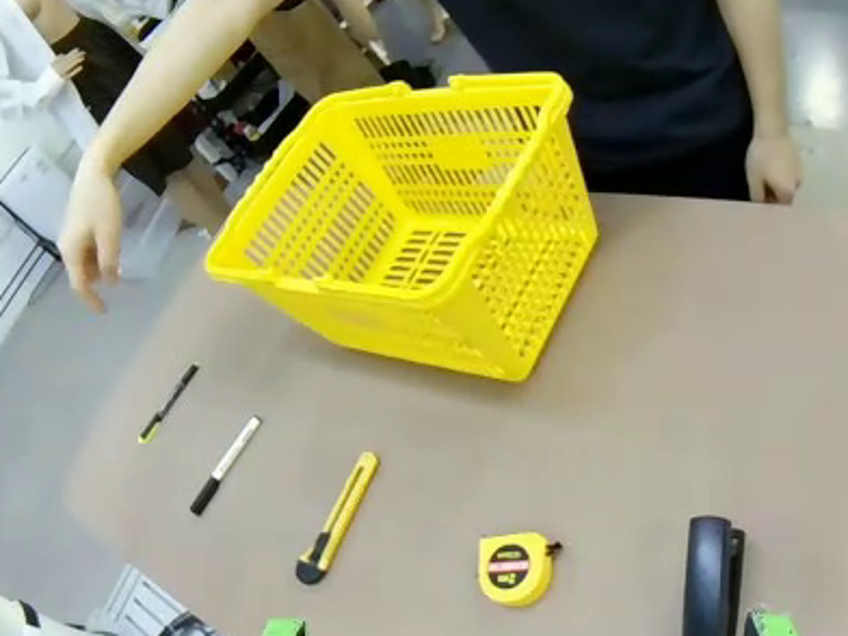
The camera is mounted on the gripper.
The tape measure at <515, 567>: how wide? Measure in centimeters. Just about 6 cm.
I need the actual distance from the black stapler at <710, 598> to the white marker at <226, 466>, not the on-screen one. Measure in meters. Looks like 0.60 m.
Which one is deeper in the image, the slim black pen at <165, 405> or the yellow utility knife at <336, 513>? The slim black pen, it's more distant.
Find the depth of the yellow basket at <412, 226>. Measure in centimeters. Close to 93 cm.
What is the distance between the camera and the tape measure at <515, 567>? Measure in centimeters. 62 cm from the camera.
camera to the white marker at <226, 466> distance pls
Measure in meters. About 0.88 m.
